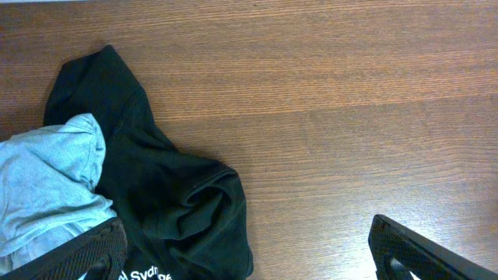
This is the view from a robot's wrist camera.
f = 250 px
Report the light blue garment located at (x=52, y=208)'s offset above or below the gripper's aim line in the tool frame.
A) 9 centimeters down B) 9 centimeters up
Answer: A)
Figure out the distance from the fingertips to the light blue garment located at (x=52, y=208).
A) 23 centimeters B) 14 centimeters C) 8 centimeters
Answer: A)
